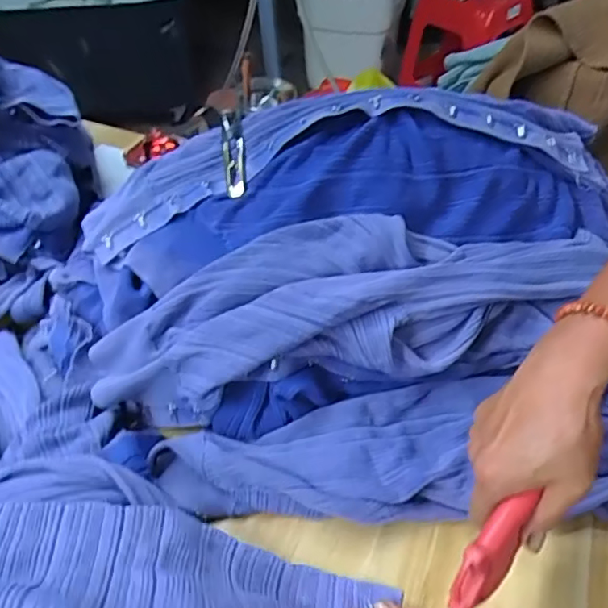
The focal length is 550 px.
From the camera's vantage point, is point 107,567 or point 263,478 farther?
point 263,478

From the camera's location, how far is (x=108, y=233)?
0.566 m

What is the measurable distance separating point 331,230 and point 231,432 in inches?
8.16

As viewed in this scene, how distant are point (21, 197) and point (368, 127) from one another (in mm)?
383

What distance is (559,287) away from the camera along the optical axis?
51.4cm

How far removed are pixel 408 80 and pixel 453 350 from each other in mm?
2095

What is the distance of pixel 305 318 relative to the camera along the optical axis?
0.465 meters

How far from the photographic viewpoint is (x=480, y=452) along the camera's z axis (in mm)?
373

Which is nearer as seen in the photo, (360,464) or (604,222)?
(360,464)

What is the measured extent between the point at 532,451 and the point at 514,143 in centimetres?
34.5

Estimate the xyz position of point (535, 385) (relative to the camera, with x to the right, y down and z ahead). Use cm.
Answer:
(14.9, 5.3, 35.6)

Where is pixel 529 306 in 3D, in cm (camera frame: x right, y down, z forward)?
(21.2, 0.3, 52.0)

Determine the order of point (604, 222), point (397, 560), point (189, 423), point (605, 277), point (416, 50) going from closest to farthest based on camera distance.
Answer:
point (605, 277)
point (397, 560)
point (189, 423)
point (604, 222)
point (416, 50)

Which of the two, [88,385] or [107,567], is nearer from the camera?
[107,567]

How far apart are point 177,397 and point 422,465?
0.743 ft

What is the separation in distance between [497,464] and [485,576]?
67 millimetres

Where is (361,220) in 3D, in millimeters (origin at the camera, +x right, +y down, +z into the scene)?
(54, -78, 521)

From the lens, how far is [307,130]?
537 millimetres

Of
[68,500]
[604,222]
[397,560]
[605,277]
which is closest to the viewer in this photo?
[605,277]

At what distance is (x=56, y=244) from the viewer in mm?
634

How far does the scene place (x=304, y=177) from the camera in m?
0.527

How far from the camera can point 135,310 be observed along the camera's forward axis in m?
0.526

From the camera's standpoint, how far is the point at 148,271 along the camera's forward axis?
0.526 m
